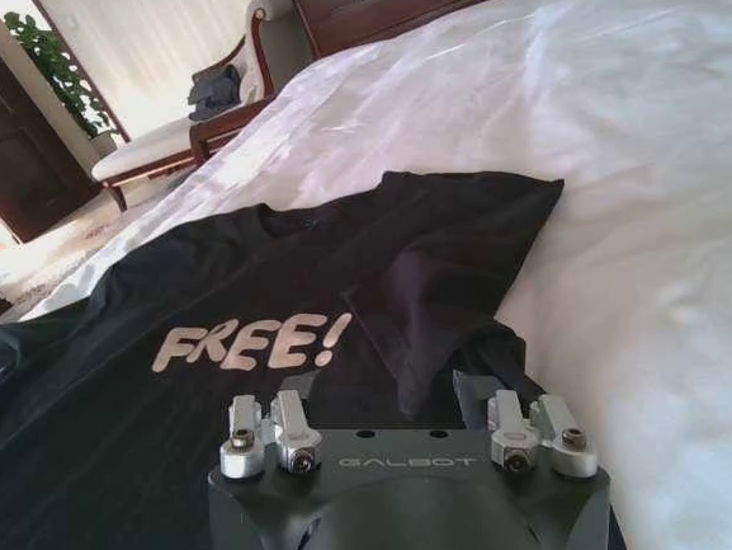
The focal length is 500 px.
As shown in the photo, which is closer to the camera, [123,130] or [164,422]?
[164,422]

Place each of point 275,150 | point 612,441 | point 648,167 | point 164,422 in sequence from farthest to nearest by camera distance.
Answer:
point 275,150 → point 648,167 → point 164,422 → point 612,441

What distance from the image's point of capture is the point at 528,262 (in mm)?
353

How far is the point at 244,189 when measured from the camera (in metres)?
0.679

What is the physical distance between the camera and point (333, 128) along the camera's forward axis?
2.603 ft

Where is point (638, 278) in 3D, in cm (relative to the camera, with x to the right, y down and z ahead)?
(15.6, 0.2, 28.2)

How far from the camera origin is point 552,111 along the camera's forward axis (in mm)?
515

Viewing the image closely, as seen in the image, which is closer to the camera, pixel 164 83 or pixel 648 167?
pixel 648 167

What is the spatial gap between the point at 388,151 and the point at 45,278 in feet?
10.663

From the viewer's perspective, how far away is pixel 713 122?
39.4 cm

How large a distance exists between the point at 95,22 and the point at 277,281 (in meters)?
4.276

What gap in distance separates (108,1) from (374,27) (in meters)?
2.179

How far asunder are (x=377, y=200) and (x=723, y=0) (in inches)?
19.15

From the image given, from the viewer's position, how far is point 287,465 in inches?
4.76

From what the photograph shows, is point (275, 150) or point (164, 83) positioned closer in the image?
point (275, 150)

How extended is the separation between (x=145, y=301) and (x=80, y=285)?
0.781 feet

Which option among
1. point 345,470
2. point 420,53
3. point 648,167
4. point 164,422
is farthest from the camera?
point 420,53

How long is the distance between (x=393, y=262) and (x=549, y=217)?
5.00 inches

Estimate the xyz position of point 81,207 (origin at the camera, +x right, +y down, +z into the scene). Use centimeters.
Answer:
(-259.5, -61.5, 450.6)

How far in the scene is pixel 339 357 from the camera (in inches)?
13.42

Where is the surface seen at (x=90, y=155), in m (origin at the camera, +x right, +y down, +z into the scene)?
(-2.694, -1.169, 4.826)

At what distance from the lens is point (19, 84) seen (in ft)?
14.269

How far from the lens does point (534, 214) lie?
1.243ft
